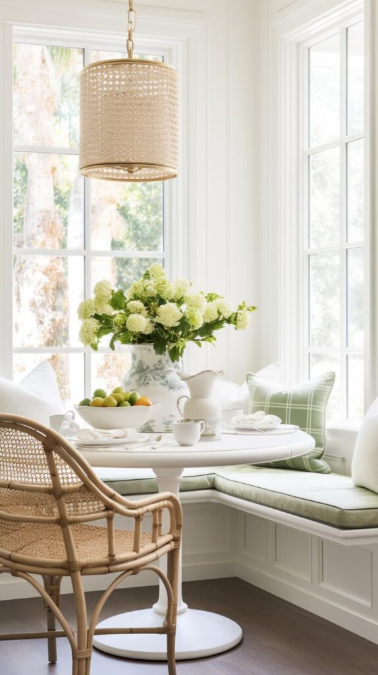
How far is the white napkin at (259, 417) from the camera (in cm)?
298.4
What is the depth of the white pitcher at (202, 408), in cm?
274.2
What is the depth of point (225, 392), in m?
4.133
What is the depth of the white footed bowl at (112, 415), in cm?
263.7
